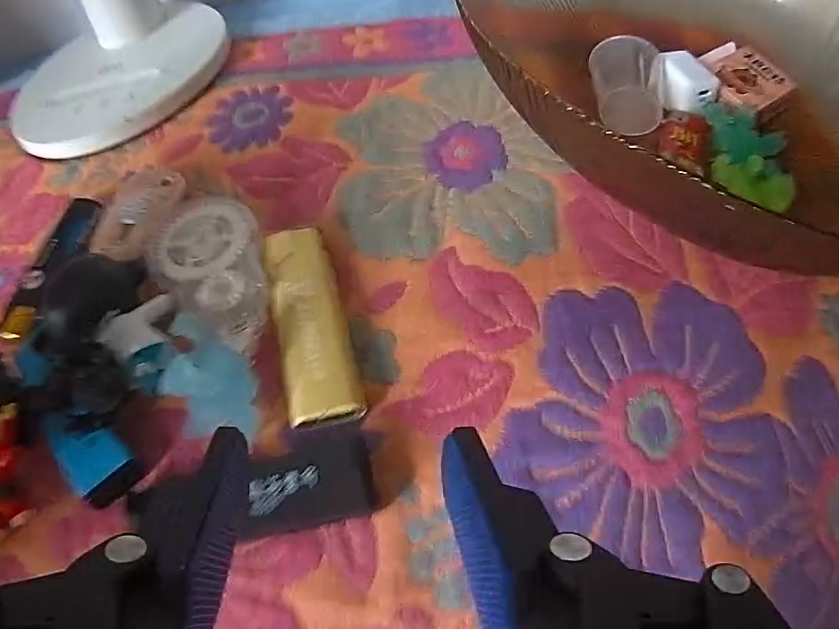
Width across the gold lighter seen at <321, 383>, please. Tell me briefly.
roughly 2.4 centimeters
